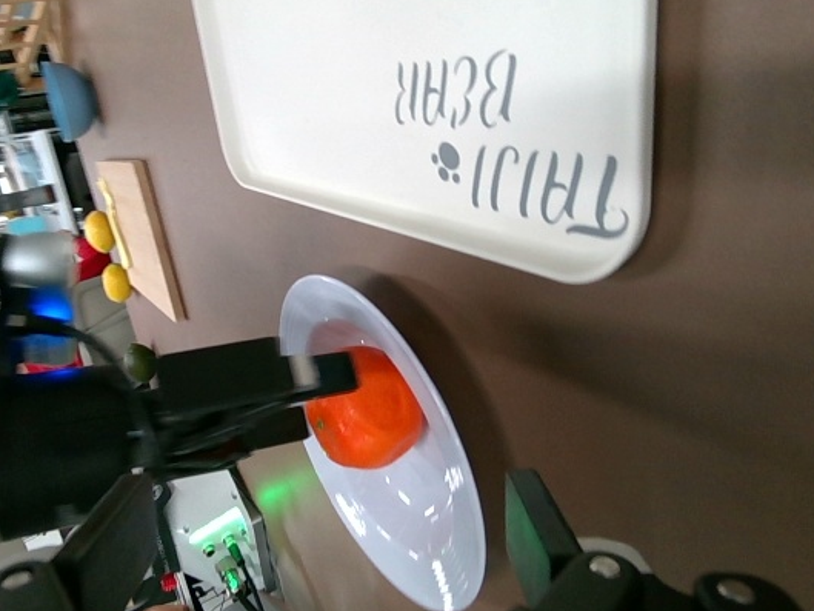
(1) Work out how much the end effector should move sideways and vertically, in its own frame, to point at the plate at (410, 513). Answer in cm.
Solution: right by 3.9 cm and down by 13.4 cm
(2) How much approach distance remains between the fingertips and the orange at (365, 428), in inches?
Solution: 6.6 in
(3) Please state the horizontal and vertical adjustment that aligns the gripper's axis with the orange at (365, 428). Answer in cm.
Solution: right by 0.9 cm and down by 5.4 cm
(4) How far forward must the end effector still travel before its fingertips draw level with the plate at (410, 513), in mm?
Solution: 219 mm
